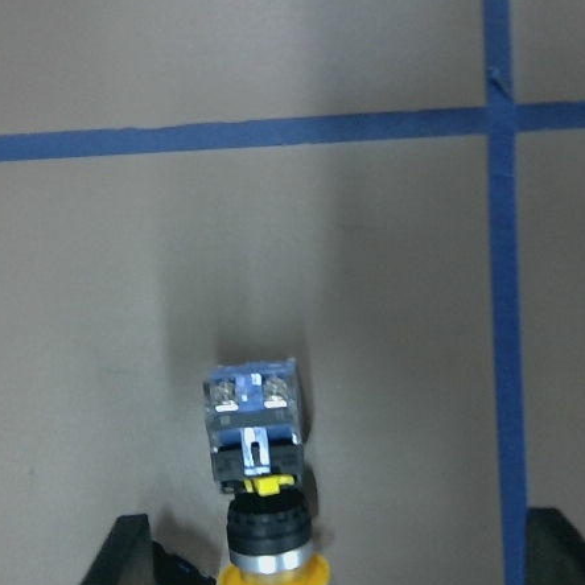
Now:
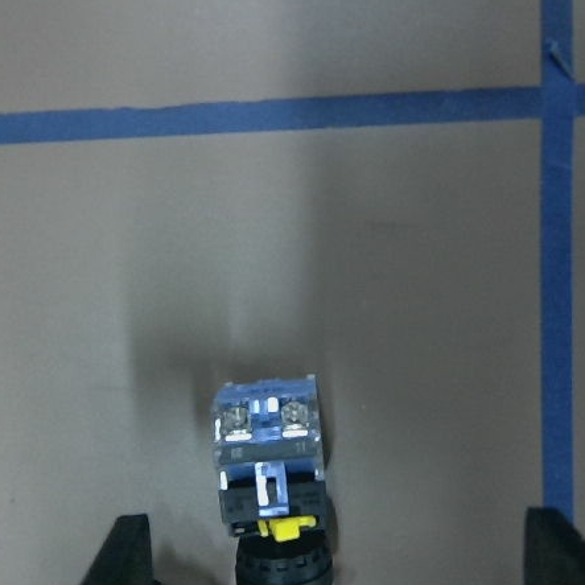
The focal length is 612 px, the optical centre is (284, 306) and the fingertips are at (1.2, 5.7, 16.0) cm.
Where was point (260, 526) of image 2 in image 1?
[246, 483]
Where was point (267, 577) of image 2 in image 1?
[253, 530]
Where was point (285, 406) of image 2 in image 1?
[267, 380]
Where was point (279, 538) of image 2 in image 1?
[262, 493]
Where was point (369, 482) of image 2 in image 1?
[345, 452]
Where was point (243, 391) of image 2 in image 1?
[232, 370]
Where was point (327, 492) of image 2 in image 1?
[306, 460]
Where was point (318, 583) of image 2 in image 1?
[298, 536]
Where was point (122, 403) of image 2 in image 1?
[128, 384]
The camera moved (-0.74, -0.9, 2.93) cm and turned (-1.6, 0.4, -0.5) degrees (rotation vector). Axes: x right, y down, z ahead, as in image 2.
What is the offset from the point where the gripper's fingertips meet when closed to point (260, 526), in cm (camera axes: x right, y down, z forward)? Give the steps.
Match in image 1: (246, 483)
Lens distortion: small
With the camera's turn undone = (246, 483) rotated by (1.6, -0.4, 0.5) degrees = (241, 464)
Disparity in y = 464 − 526 = -62 px
Pixels from centre = 464 − 306 = 158 px
Depth = (focal length × move down − pixels from centre × move ahead) / disparity = (612 × (-0.9) − 158 × 2.93) / (-62) = (-550.8 − 462.94) / (-62) = -1013.74 / (-62) = 16.4 cm
Right of the camera = (x − centre x) × depth / focal length = (260 − 284) × 16.4 / 612 = -0.6 cm
Down from the camera = (y − centre y) × depth / focal length = (526 − 306) × 16.4 / 612 = 5.9 cm
From the fingertips = (right, down, depth) − fingertips = (-0.6, 5.9, 16.4) − (1.2, 5.7, 16.0) = (-1.8, 0.2, 0.4) cm
Between the fingers? yes
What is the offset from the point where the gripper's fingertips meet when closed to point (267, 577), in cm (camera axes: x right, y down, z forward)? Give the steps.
Match in image 1: (253, 530)
Lens distortion: small
With the camera's turn undone = (253, 530) rotated by (1.6, -0.4, 0.5) degrees = (247, 511)
Disparity in y = 511 − 577 = -66 px
Pixels from centre = 511 − 306 = 205 px
Depth = (focal length × move down − pixels from centre × move ahead) / disparity = (612 × (-0.9) − 205 × 2.93) / (-66) = (-550.8 − 600.65) / (-66) = -1151.45 / (-66) = 17.4 cm
Right of the camera = (x − centre x) × depth / focal length = (267 − 284) × 17.4 / 612 = -0.5 cm
Down from the camera = (y − centre y) × depth / focal length = (577 − 306) × 17.4 / 612 = 7.7 cm
From the fingertips = (right, down, depth) − fingertips = (-0.5, 7.7, 17.4) − (1.2, 5.7, 16.0) = (-1.7, 2.0, 1.4) cm
Between the fingers? no
